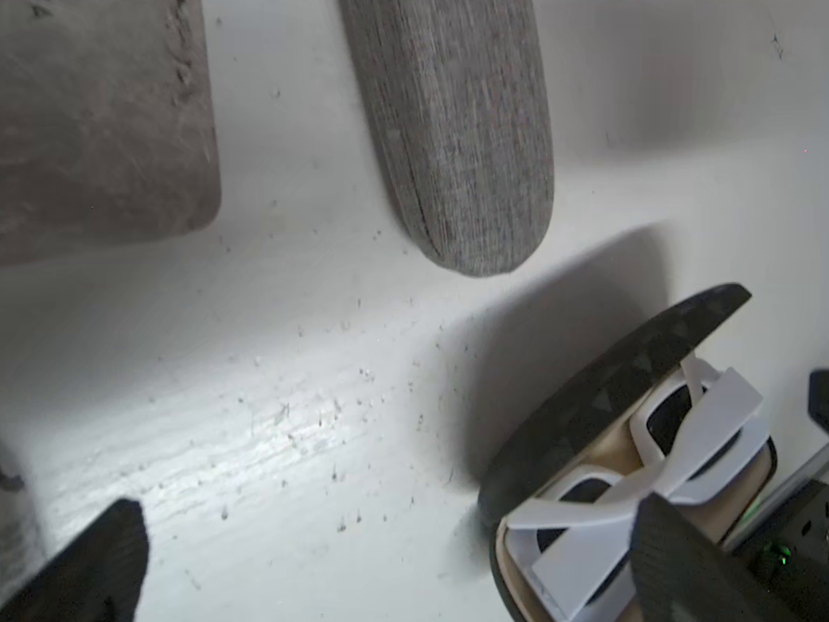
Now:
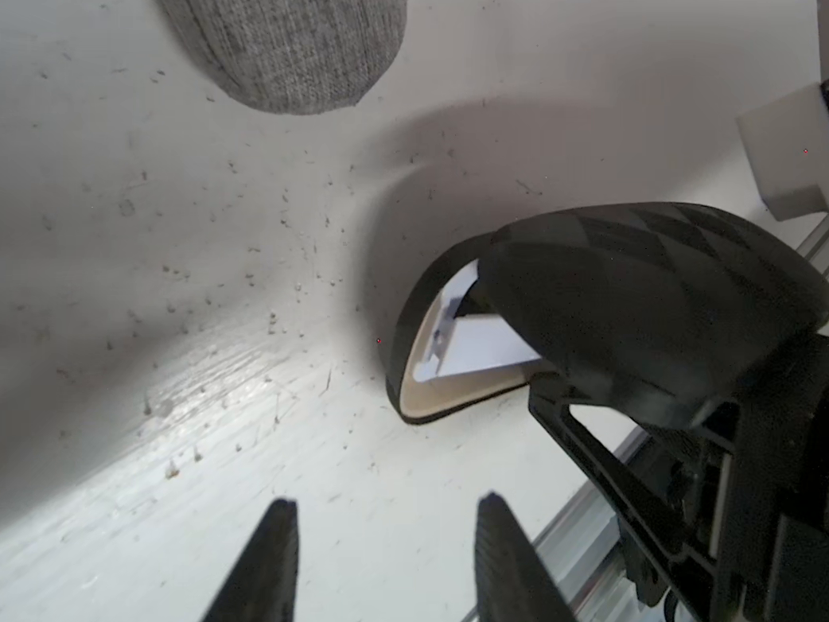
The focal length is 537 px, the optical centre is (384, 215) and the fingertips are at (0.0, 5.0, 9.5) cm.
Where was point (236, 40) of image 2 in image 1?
[451, 232]
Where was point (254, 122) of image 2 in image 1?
[430, 272]
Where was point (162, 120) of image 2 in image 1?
[374, 265]
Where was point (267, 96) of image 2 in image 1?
[461, 267]
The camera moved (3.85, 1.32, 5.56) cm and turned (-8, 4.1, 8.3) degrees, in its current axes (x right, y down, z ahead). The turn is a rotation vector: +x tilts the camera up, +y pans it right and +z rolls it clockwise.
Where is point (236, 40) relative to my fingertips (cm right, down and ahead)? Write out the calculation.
Same point in image 1: (451, 232)
Lens distortion: small
Without the rotation = (451, 232) rotated by (8, -4.1, -8.3) degrees = (409, 150)
Shift in x = 409 - 236 = 173 px
Pixels from centre = 409 - 384 = 25 px
Depth = (focal length * move right - pixels from centre * move ahead) / shift = (537 * 3.85 - 25 * 5.56) / 173 = (2067.45 - 139) / 173 = 1928.45 / 173 = 11.1 cm
Right of the camera ~ -3.1 cm
Down from the camera ~ -3.4 cm
From the fingertips = (right, down, depth) - fingertips = (-3.1, -3.4, 11.1) - (0.0, 5.0, 9.5) = (-3.1, -8.4, 1.6) cm
Between the fingers? no
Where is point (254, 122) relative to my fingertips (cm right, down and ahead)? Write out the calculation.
Same point in image 1: (430, 272)
Lens distortion: small
Without the rotation = (430, 272) rotated by (8, -4.1, -8.3) degrees = (394, 193)
Shift in x = 394 - 254 = 140 px
Pixels from centre = 394 - 384 = 10 px
Depth = (focal length * move right - pixels from centre * move ahead) / shift = (537 * 3.85 - 10 * 5.56) / 140 = (2067.45 - 55.6) / 140 = 2011.85 / 140 = 14.4 cm
Right of the camera ~ -3.5 cm
Down from the camera ~ -2.3 cm
From the fingertips = (right, down, depth) - fingertips = (-3.5, -2.3, 14.4) - (0.0, 5.0, 9.5) = (-3.5, -7.3, 4.9) cm
Between the fingers? no
